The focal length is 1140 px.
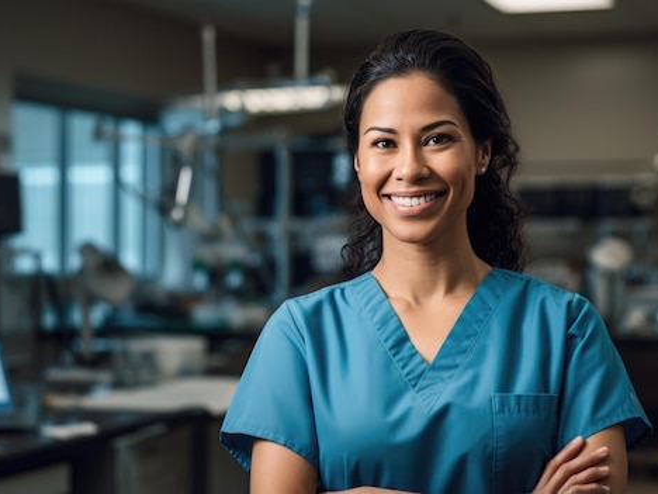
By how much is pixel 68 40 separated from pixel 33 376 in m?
2.27

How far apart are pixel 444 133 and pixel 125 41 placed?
19.9ft

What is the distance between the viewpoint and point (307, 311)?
137 cm

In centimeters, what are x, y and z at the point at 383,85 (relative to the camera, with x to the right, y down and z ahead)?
(6, -19, 133)

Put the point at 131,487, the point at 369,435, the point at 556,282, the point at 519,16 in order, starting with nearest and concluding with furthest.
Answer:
the point at 369,435, the point at 131,487, the point at 556,282, the point at 519,16

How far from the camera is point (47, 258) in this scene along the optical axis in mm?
6555

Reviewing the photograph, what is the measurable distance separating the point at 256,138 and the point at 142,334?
119 centimetres

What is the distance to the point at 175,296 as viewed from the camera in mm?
7173

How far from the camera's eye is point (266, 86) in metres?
4.47

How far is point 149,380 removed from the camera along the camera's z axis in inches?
163

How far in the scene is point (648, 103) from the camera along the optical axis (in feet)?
26.6

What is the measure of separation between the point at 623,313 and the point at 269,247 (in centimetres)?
264

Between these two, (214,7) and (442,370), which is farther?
(214,7)

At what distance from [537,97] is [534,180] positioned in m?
0.64

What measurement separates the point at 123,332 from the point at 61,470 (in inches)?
117

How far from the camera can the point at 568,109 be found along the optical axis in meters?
8.30

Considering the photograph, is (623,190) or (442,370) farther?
(623,190)

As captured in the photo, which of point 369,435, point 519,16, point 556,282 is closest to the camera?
point 369,435

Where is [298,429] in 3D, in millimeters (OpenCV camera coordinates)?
(-34, 208, 1297)

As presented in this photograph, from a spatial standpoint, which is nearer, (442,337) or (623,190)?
(442,337)

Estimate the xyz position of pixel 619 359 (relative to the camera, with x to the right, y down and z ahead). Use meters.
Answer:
(0.34, 0.13, 1.33)

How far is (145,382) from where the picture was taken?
4.11 metres

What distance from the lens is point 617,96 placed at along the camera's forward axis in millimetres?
8203
